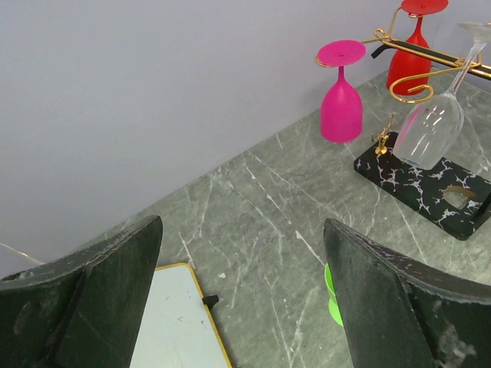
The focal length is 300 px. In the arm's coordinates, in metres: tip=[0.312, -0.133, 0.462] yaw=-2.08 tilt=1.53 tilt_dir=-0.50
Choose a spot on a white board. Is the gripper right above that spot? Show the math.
White board: pixel (178, 335)
Where the gripper would land: (304, 358)
Error right in the picture ≈ -0.204 m
Error up in the picture ≈ 0.031 m
Picture right, in the arm's axes = (cos(yaw), sin(yaw)) = (cos(-2.08), sin(-2.08)) = (-0.487, -0.873)
Picture up, in the arm's axes = (-sin(yaw), cos(yaw)) = (0.873, -0.487)
Move = error right × picture right + error up × picture up = -0.204 × (-0.487, -0.873) + 0.031 × (0.873, -0.487) = (0.126, 0.163) m
Target = tip + move = (0.312, -0.133) + (0.126, 0.163) = (0.438, 0.030) m
Distance to move = √(0.126² + 0.163²) = 0.206 m
Lined up (within 0.02 m)? 0.206 ≥ 0.02, so no
